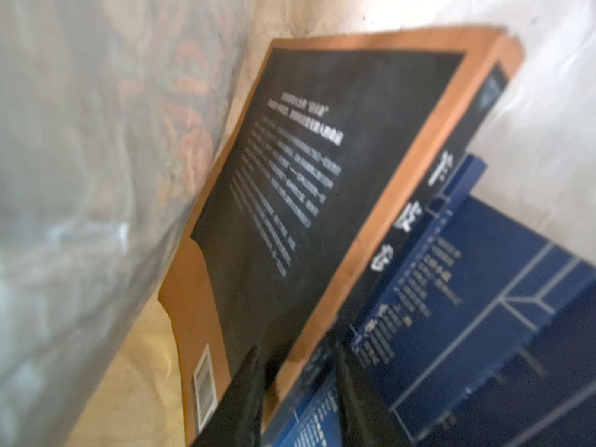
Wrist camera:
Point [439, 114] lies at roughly 6.6 cm from the camera.
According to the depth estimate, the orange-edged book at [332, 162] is 9.4 cm from the camera.
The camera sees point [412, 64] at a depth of 7.4 cm.
